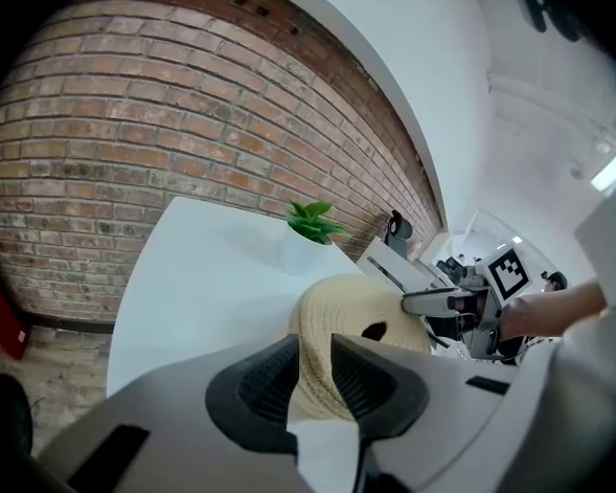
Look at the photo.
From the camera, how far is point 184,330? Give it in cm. about 14.8 cm
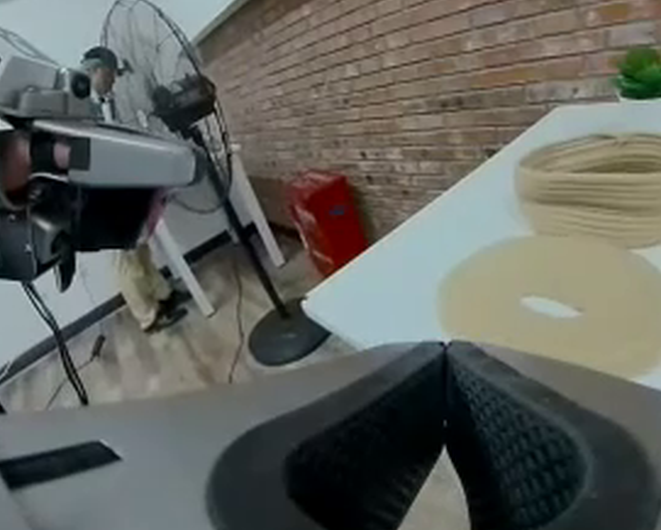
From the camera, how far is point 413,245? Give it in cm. about 50.3 cm
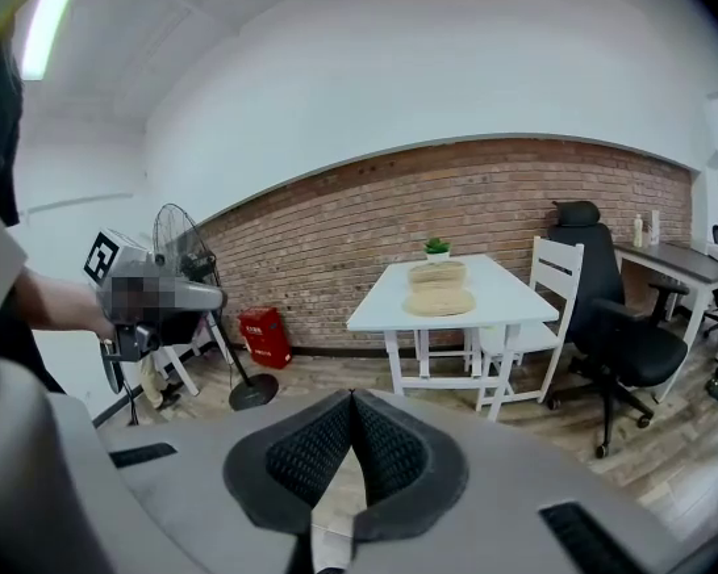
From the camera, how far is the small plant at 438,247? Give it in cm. about 88.7 cm
